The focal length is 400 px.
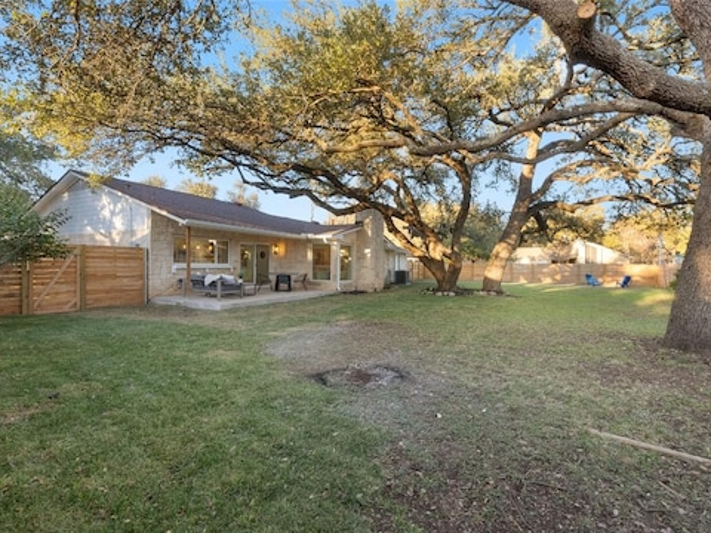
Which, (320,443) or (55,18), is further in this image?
(55,18)

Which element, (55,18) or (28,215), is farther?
(28,215)

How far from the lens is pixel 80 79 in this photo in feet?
20.4

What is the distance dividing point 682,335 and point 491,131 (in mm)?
9329

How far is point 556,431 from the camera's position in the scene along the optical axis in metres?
3.23

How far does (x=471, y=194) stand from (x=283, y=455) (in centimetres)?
1636

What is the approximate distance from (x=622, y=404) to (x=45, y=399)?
5689 millimetres

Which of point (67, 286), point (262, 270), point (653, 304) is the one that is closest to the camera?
point (67, 286)

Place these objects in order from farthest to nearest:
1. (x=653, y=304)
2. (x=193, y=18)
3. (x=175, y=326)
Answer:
(x=653, y=304) > (x=175, y=326) > (x=193, y=18)

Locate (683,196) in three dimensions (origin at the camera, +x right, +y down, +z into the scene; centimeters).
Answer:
(1213, -260, 1391)

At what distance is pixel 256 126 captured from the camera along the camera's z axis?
8649 mm

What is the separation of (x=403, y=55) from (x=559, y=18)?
4.64 meters

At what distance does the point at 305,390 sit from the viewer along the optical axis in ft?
14.4

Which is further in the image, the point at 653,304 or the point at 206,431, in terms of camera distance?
the point at 653,304

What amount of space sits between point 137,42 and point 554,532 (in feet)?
21.9

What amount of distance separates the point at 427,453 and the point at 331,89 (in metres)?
6.59

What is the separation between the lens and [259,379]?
4769 mm

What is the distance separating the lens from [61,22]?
16.8 feet

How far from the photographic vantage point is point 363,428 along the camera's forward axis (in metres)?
3.37

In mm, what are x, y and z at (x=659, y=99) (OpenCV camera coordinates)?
(3518, -1924, 4364)

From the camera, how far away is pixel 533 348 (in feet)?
20.8

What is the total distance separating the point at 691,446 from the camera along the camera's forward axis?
2913mm

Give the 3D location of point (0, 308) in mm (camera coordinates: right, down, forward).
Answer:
(-8150, 972, 9824)
